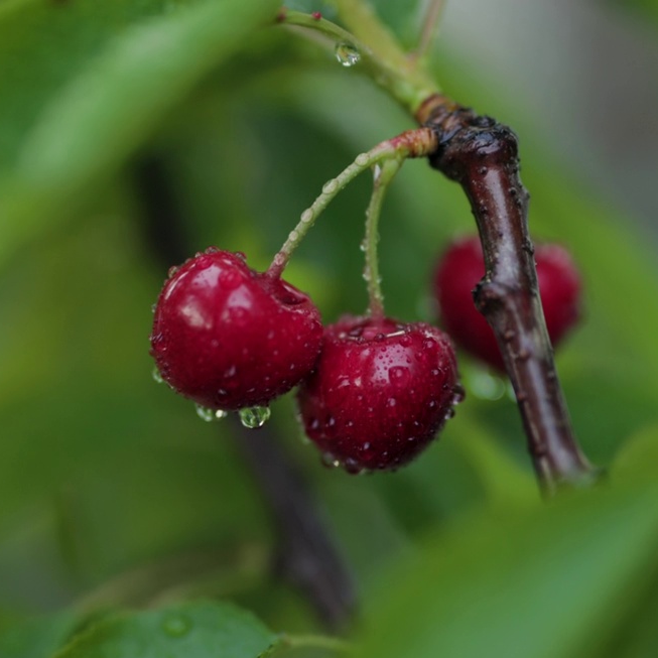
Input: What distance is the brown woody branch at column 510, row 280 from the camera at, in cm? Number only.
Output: 18.5
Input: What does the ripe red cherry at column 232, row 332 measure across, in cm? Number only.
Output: 2.0
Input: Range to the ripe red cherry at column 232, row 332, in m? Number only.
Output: 0.197
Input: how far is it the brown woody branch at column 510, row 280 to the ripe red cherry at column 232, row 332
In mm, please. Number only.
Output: 33
